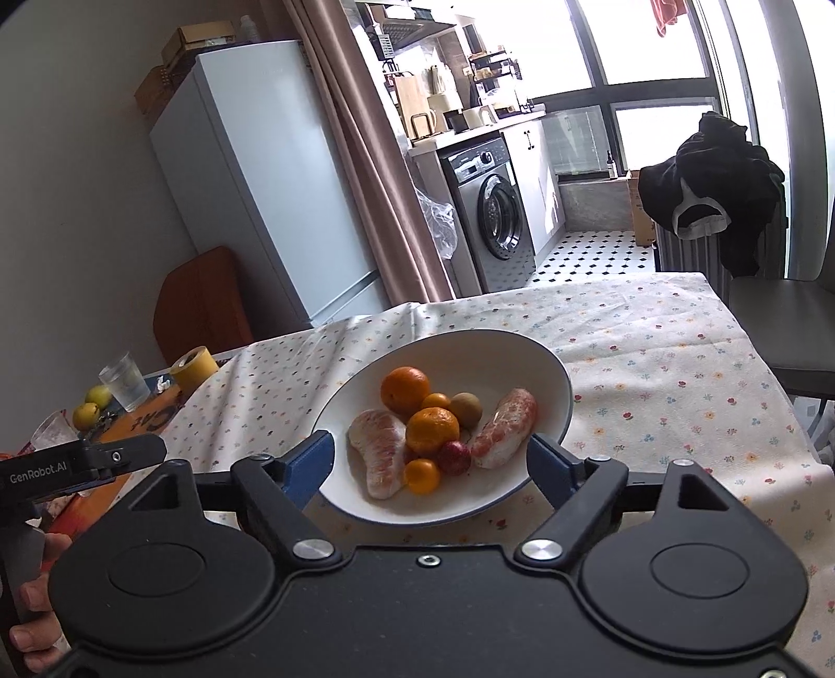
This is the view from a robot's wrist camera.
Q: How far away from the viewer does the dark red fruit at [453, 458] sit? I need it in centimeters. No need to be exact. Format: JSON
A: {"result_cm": 26}
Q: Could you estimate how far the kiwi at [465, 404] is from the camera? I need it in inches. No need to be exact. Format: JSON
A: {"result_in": 12}
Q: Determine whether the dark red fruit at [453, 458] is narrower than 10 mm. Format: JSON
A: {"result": false}
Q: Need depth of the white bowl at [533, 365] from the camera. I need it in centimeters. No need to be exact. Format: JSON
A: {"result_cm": 30}
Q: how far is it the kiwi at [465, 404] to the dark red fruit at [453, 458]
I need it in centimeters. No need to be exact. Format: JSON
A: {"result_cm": 5}
